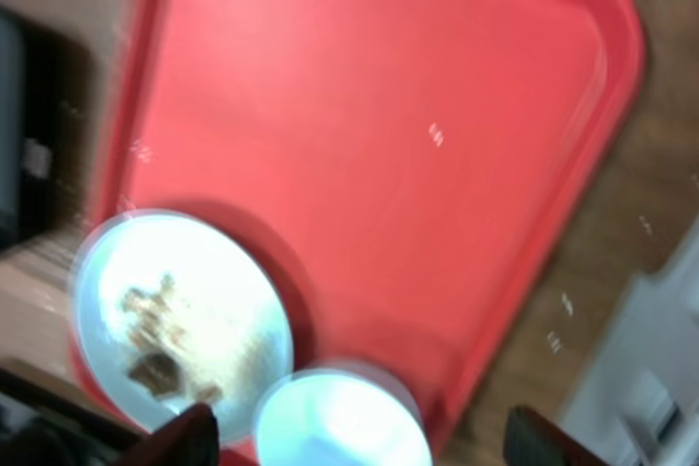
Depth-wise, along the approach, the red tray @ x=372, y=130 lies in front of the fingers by 9.0 inches.
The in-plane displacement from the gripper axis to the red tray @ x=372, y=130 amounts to 0.2 inches right and 0.8 inches up.
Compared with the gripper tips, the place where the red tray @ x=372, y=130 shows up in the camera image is higher.
